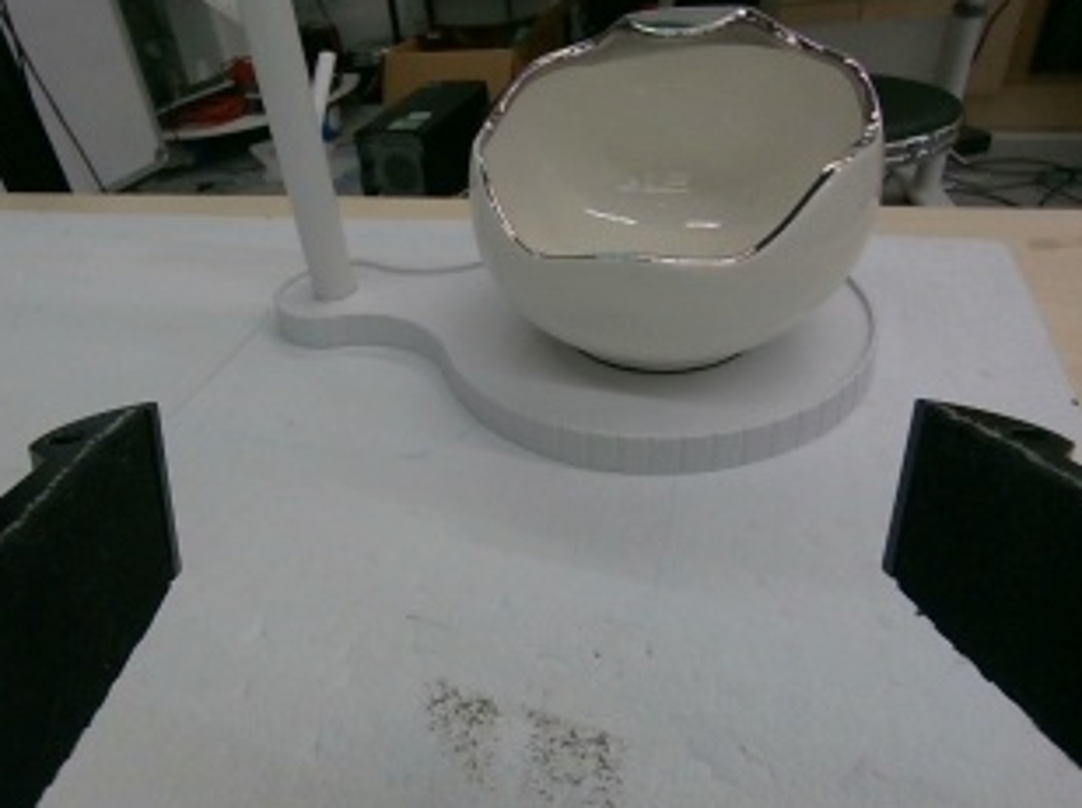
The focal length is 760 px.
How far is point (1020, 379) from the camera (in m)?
0.265
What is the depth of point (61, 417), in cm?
32.3
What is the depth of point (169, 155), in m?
2.739
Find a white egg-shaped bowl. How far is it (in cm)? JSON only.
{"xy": [677, 166], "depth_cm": 30.7}
